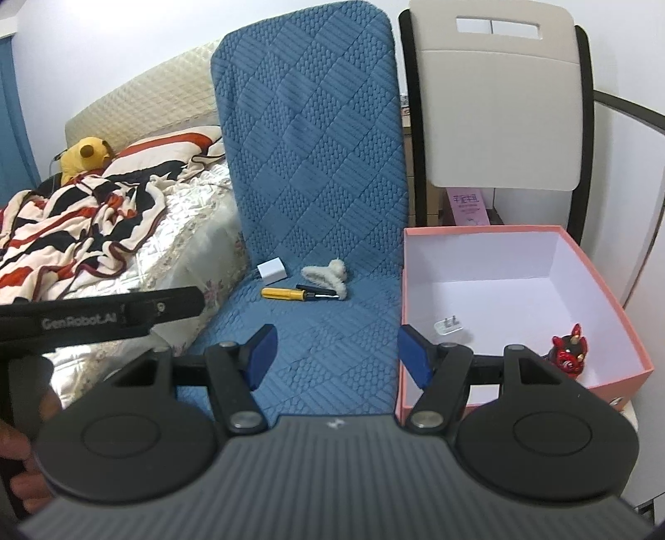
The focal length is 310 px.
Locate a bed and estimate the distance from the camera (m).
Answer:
(124, 258), 0.460 m

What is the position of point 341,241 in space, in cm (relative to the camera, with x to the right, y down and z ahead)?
(0.7, -3.8, 58.7)

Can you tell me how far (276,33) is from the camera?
15.82 inches

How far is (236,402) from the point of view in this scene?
61 millimetres

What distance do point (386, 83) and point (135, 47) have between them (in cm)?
151.9

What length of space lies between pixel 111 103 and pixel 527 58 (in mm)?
1743

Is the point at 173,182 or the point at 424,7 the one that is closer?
the point at 424,7

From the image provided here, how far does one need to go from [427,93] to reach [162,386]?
19.12 inches

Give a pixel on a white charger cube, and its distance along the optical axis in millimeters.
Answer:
(272,270), 614 millimeters

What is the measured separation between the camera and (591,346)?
0.32 meters

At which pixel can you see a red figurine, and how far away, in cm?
(568, 344), 26.8 cm

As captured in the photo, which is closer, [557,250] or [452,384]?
[452,384]

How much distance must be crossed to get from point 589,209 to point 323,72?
54.3cm

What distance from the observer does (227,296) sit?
594 mm

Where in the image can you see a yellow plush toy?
(84, 158)

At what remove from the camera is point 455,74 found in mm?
379

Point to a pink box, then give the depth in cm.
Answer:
(513, 305), 44.3 cm

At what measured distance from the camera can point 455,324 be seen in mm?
389

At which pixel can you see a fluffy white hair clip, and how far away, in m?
(328,273), 0.561 m

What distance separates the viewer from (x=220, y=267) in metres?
0.59

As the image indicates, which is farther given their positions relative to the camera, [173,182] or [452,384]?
[173,182]

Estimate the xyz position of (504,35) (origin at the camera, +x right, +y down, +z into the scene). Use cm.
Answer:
(26.0, -35.2, 32.0)

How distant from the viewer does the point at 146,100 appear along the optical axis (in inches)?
42.61
